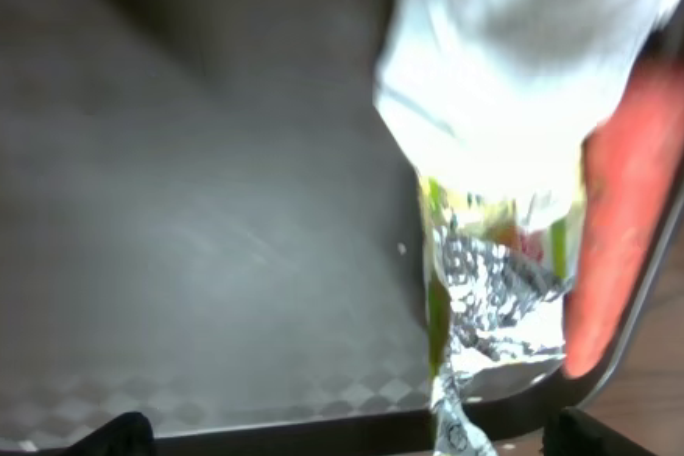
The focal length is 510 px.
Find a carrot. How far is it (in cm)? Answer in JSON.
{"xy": [636, 145], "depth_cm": 15.1}
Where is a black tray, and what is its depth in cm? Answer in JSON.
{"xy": [134, 243], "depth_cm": 16.9}
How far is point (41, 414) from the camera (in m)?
0.201
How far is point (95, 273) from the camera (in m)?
0.173
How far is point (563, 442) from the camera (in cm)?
9.0
